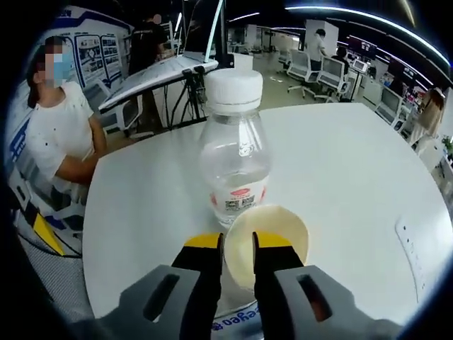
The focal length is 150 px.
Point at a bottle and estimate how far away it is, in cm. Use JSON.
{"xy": [235, 159], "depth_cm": 9.0}
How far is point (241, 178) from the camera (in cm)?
9.6
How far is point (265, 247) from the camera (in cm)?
7.9
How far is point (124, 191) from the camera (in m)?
0.22
